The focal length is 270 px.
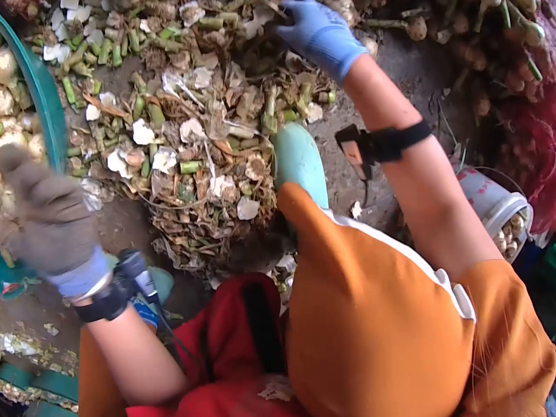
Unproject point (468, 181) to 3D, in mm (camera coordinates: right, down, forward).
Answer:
(412, -48, 463)

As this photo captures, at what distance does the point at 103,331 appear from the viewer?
0.233m

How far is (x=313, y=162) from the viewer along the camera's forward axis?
463mm

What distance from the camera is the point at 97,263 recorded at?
0.230 m

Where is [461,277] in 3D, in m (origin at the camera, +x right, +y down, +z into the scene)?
(0.157, 0.059, 0.180)

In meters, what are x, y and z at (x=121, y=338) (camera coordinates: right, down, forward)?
(-0.169, 0.152, 0.237)

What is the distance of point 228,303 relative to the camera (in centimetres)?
40.2

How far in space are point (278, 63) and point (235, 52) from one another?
7.1 cm

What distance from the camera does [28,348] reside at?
655 millimetres

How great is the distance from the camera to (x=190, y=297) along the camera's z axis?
0.620m

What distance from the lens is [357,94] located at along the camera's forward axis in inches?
10.61

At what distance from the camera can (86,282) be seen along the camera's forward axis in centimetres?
21.8

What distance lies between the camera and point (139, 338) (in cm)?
24.6

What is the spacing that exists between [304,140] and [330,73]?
0.173m

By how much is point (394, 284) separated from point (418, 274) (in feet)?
0.072

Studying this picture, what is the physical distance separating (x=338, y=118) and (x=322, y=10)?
22.5cm
